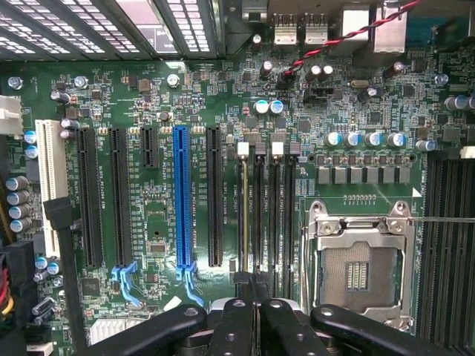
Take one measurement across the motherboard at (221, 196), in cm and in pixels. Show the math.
Actual span ≈ 27.0 cm
Edge pixels: (15, 210), (425, 184)
Span in pixels = √((425 - 15)² + (210 - 184)²) = 411 px
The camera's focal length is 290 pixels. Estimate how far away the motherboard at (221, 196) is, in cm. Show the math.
Depth = focal length × actual span / span in pixels = 290 × 27.0 / 411 = 19.1 cm
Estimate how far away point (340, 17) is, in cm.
16.0
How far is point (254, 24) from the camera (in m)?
0.168
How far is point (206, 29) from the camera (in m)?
0.141
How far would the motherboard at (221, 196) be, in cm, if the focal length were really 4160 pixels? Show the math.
Depth = focal length × actual span / span in pixels = 4160 × 27.0 / 411 = 273.3 cm
